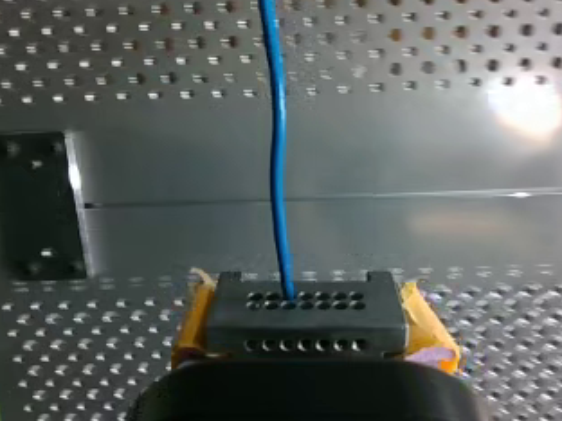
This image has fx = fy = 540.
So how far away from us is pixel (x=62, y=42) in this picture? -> 13.4 inches
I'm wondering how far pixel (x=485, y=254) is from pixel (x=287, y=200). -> 5.5 inches
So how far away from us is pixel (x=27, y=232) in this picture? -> 14.4 inches
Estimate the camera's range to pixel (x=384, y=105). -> 13.5 inches
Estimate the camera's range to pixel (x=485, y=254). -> 14.3 inches
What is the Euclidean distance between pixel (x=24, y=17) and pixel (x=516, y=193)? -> 12.9 inches
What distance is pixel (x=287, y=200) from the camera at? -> 14.2 inches
